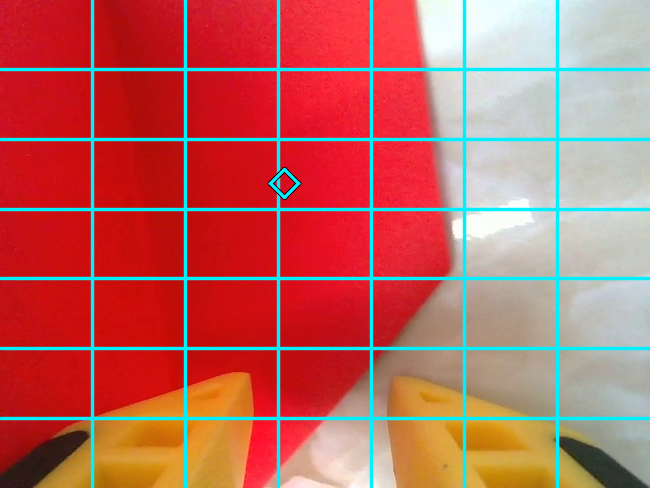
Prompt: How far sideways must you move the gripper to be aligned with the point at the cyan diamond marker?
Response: Left 0.9 cm.

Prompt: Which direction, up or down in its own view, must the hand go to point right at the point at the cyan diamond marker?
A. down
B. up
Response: B. up

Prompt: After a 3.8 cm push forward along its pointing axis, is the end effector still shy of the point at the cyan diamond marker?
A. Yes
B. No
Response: B. No

